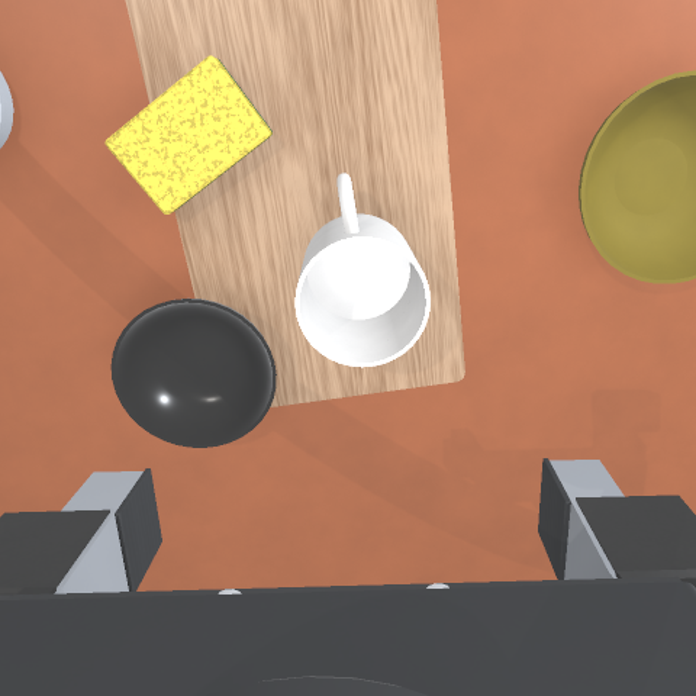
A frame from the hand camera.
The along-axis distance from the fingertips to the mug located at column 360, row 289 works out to 15 inches.
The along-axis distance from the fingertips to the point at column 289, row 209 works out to 15 inches.
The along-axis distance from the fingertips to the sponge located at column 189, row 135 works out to 13 inches.
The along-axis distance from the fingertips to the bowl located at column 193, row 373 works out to 14 inches.
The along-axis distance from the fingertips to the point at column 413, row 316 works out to 12 inches.
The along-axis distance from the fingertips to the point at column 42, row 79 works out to 14 inches.
